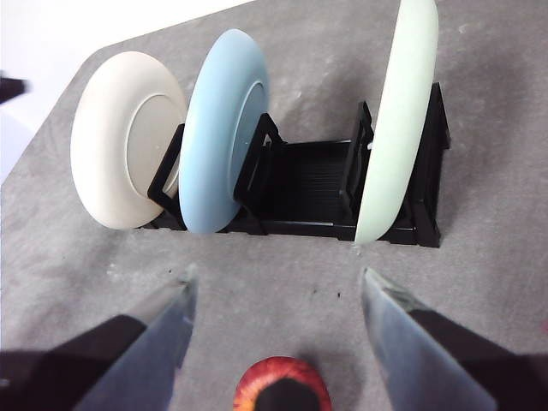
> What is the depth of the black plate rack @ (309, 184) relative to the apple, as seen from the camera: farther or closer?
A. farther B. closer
A
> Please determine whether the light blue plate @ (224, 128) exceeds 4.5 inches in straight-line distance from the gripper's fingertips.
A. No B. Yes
B
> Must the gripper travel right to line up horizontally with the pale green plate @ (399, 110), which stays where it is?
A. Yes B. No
A
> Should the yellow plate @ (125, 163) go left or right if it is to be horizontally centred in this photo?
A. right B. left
A
